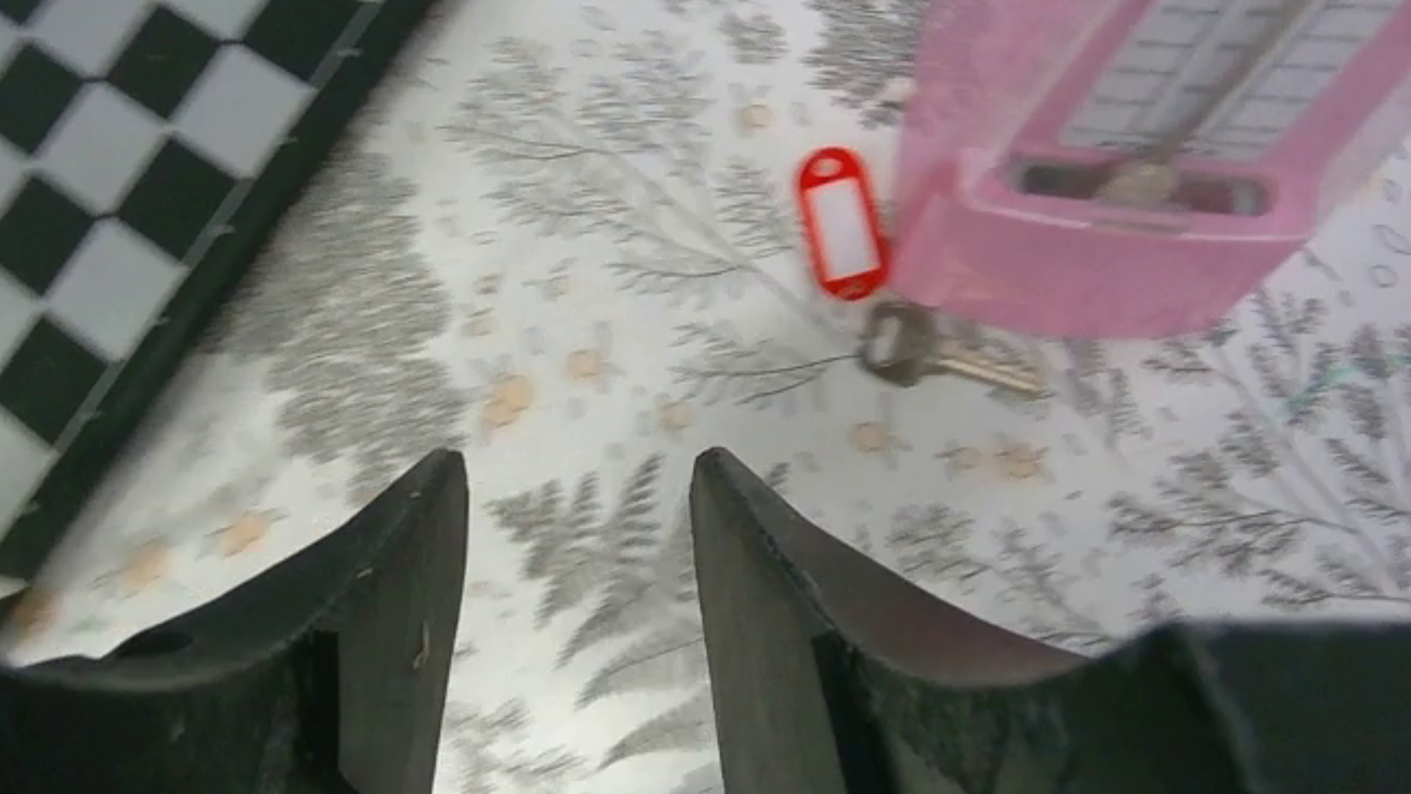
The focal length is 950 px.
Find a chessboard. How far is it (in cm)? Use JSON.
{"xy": [31, 35], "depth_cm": 32.7}
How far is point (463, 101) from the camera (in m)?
0.320
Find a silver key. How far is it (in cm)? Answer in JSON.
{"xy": [903, 354], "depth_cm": 28.2}
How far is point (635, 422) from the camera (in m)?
0.290
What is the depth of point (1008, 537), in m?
0.267
